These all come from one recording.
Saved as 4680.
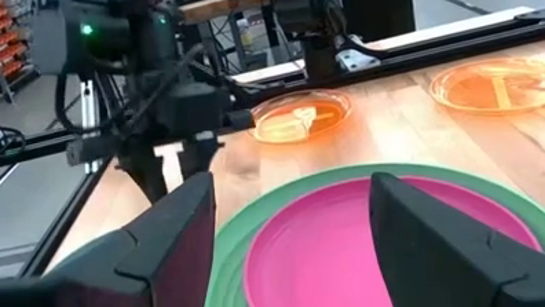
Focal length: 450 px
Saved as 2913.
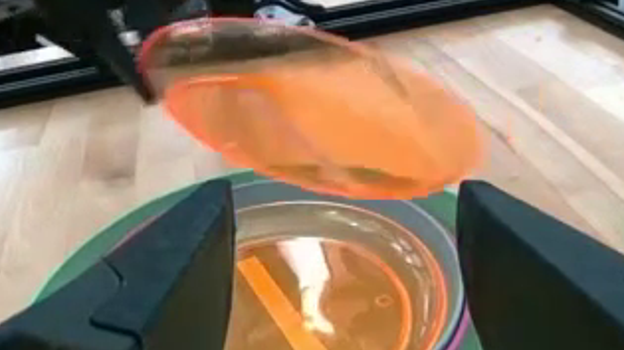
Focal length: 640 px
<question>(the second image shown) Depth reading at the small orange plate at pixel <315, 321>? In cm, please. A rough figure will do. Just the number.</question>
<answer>32</answer>
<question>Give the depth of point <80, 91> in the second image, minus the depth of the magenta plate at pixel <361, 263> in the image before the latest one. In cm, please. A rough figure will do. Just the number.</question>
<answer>36</answer>
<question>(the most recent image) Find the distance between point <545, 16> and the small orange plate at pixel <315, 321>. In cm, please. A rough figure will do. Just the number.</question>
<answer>52</answer>
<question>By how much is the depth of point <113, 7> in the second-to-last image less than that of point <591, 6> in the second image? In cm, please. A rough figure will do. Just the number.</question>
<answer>30</answer>
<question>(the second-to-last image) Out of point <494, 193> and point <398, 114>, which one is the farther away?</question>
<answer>point <398, 114></answer>
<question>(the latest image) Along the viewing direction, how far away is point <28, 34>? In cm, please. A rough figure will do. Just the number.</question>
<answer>32</answer>
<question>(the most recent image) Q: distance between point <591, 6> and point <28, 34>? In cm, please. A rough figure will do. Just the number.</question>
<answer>58</answer>
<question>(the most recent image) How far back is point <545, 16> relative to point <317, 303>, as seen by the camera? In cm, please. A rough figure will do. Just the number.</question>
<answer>37</answer>
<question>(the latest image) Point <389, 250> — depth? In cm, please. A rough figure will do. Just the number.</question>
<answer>35</answer>
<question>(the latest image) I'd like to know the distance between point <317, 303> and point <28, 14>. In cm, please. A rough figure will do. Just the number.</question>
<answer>21</answer>
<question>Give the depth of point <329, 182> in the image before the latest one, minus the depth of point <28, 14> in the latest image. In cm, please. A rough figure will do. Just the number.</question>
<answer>9</answer>
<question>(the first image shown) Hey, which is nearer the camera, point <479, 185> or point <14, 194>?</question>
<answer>point <479, 185></answer>
